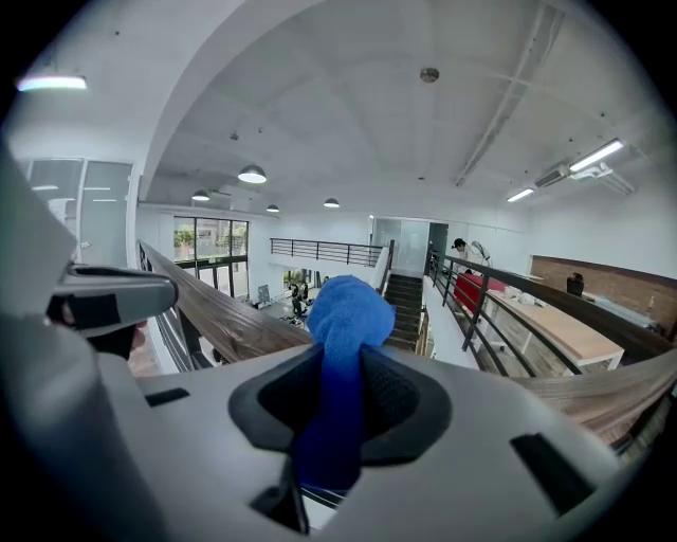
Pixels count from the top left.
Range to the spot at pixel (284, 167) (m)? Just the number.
4.52
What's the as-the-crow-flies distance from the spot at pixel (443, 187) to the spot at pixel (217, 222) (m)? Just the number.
8.99
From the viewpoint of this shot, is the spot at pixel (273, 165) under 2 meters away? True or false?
false
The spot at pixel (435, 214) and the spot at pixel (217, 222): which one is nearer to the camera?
spot at pixel (435, 214)
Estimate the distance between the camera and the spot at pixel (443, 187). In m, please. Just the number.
4.64
